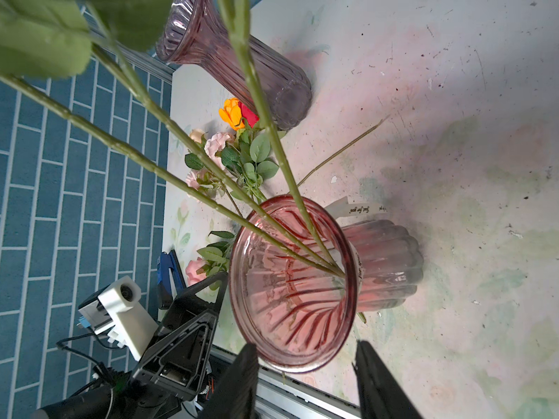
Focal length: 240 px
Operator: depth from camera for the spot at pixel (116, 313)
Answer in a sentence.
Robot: The spot at pixel (116, 313) lies at roughly 0.274 meters from the camera.
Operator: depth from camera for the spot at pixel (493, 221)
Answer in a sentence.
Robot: The spot at pixel (493, 221) lies at roughly 0.235 meters from the camera.
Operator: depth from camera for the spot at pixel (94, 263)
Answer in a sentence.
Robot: The spot at pixel (94, 263) lies at roughly 0.657 meters from the camera.
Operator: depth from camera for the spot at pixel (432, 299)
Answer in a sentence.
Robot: The spot at pixel (432, 299) lies at roughly 0.265 meters from the camera.
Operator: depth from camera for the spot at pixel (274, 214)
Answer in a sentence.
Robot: The spot at pixel (274, 214) lies at roughly 0.160 meters from the camera.
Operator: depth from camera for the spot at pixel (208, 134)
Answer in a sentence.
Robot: The spot at pixel (208, 134) lies at roughly 0.626 meters from the camera.
